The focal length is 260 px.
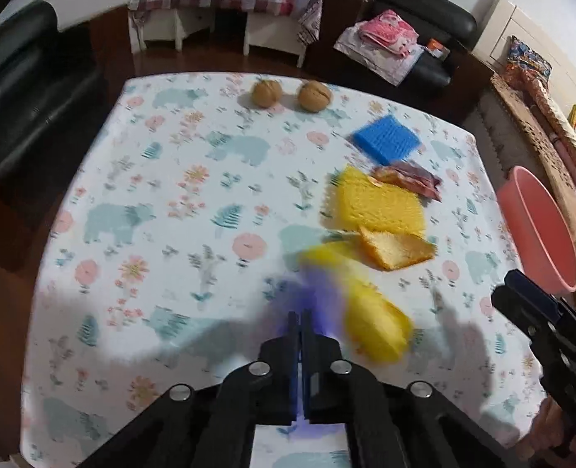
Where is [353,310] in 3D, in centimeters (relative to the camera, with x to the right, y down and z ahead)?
(4.1, 4.8, 15.3)

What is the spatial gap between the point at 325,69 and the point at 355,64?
176mm

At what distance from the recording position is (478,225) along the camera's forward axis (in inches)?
9.52

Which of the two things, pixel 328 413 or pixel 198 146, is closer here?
pixel 328 413

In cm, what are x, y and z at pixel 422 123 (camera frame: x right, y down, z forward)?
(18.9, -16.3, 30.6)

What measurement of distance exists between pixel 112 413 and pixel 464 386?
0.895 feet

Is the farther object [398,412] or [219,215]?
[219,215]

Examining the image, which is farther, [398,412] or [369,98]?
[369,98]

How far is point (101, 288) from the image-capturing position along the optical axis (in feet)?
0.483

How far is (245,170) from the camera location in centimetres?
21.6

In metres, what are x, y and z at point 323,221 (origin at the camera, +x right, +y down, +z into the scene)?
(0.028, -0.010, 0.205)

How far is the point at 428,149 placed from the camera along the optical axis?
0.943 feet

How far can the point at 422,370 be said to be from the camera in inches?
6.13

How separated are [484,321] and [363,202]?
0.555 ft

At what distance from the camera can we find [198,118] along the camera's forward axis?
0.791 feet

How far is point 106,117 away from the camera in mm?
748

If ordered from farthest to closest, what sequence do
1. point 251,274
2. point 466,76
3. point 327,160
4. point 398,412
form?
point 466,76 > point 327,160 > point 251,274 > point 398,412

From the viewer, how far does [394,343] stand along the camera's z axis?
0.461 feet

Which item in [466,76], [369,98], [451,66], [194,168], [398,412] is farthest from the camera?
[451,66]

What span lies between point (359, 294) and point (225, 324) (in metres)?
0.088

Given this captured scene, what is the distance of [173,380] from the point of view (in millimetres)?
130

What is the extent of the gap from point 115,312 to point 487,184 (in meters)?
0.439

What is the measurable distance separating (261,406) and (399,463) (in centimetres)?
4.4
